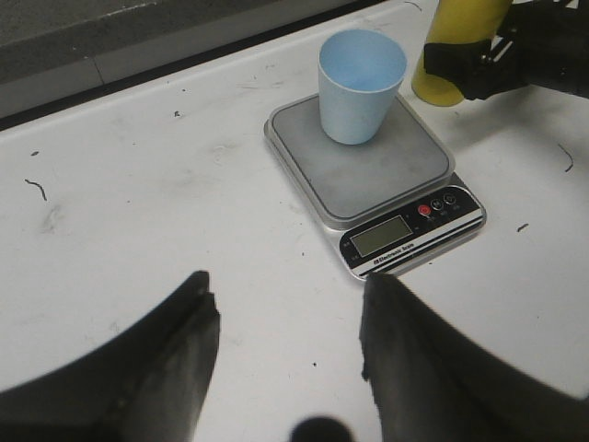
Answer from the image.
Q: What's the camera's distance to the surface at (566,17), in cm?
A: About 38.3 cm.
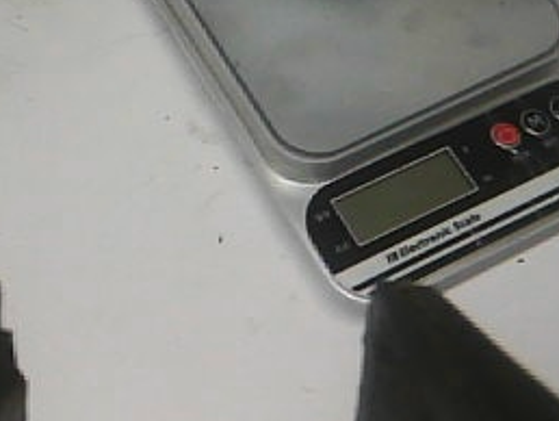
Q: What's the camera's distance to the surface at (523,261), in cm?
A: About 42.4 cm.
